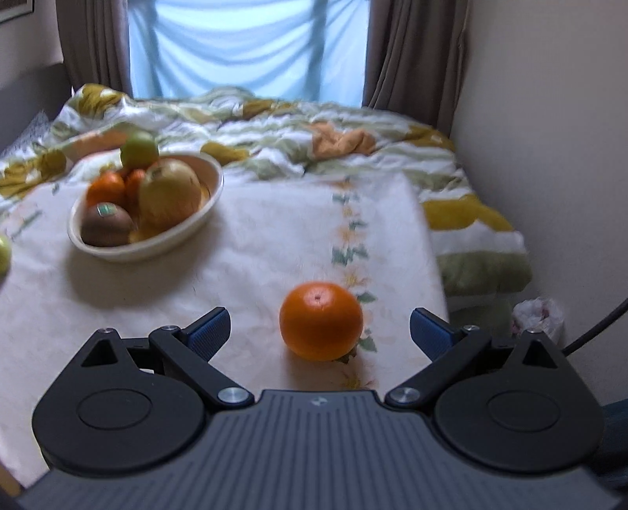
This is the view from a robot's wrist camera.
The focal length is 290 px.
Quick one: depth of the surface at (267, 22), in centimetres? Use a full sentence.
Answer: The depth of the surface at (267, 22) is 112.1 centimetres.
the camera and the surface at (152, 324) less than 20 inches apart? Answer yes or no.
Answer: yes
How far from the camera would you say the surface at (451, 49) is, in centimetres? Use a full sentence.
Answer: In camera coordinates, the surface at (451, 49) has a depth of 96.1 centimetres.
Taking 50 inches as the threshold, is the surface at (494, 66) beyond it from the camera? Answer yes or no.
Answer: no
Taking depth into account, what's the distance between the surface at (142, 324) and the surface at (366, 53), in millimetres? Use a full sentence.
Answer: The real-world distance between the surface at (142, 324) and the surface at (366, 53) is approximately 1367 millimetres.
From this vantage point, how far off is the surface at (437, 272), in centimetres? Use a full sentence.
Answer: Along the camera's viewing axis, the surface at (437, 272) is 25.2 centimetres out.
